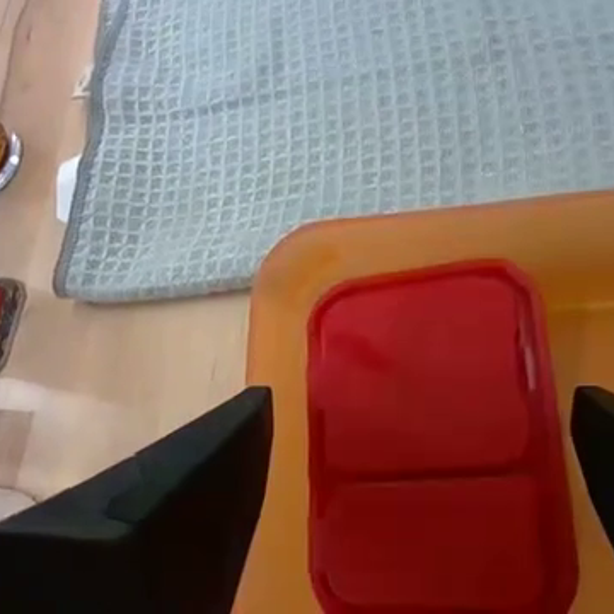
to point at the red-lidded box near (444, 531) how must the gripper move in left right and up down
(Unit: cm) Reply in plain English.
The end effector points straight at the red-lidded box near (444, 531) after shifting 0.2cm right and 1.3cm down.
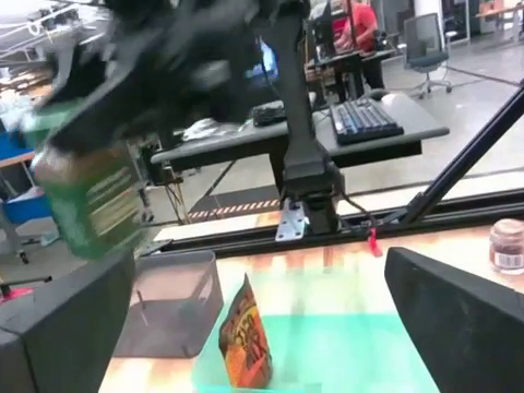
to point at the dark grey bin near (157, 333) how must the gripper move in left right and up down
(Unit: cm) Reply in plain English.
The end effector points straight at the dark grey bin after shifting 10.4cm left and 25.9cm down.
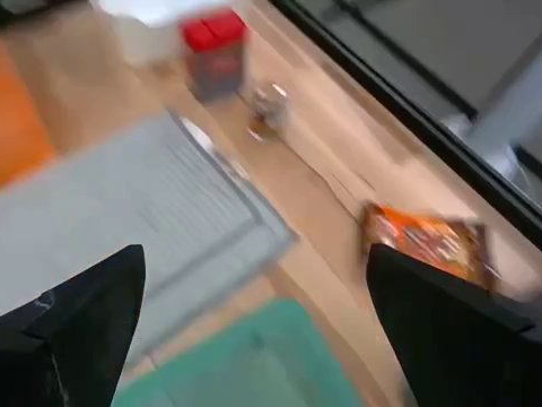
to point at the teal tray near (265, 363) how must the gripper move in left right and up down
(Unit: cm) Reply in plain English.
The end effector points straight at the teal tray after shifting 1.9cm right and 17.5cm down.
